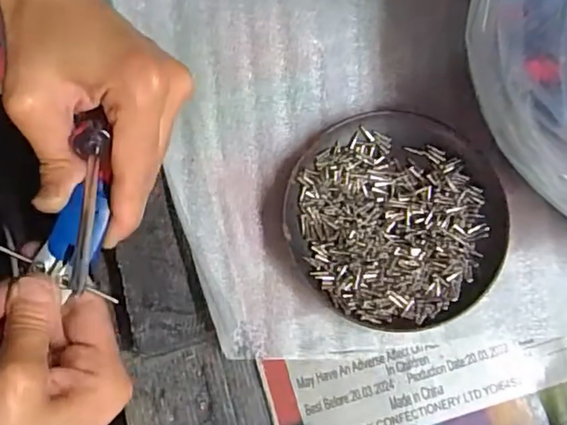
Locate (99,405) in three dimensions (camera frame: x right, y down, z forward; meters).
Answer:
(-0.078, 0.082, 0.235)

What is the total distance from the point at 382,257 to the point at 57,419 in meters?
0.17

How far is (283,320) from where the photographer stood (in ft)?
0.98

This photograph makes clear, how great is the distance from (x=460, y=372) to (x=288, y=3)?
225mm

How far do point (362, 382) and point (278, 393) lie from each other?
0.146 feet

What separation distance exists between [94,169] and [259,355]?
0.419ft

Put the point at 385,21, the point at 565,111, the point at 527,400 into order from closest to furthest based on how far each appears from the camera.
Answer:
the point at 565,111
the point at 527,400
the point at 385,21

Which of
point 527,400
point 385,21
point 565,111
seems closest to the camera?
point 565,111

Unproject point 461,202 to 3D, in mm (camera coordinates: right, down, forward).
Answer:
(98, -6, 305)

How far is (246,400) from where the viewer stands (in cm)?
29.2

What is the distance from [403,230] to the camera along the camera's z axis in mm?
303

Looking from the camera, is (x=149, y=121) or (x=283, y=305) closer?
(x=149, y=121)

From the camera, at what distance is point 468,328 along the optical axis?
0.30 metres

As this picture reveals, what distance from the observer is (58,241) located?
0.25m

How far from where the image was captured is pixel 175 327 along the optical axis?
11.09 inches

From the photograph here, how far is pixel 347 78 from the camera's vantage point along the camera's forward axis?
0.32m

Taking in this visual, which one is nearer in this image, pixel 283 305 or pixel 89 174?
pixel 89 174

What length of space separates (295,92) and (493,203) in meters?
0.13

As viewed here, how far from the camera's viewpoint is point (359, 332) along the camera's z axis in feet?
0.97

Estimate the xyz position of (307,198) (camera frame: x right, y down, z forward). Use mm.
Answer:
(13, -7, 302)

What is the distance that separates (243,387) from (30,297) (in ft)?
0.39

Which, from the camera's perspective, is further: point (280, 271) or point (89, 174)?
point (280, 271)

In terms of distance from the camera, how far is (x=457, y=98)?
0.31m
